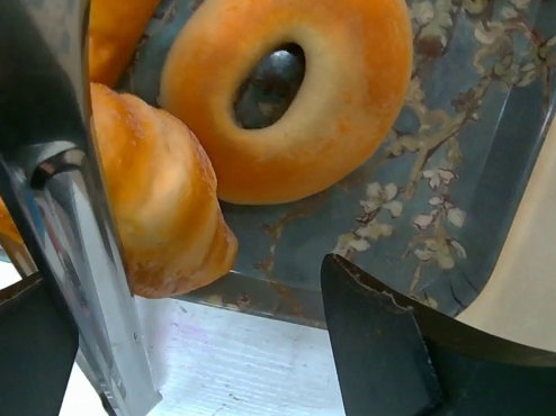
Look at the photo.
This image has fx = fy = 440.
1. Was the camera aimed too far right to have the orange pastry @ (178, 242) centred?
Yes
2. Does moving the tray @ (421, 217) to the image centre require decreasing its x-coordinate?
Yes
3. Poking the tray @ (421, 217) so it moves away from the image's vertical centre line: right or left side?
Left
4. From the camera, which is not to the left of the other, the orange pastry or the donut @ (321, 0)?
The donut
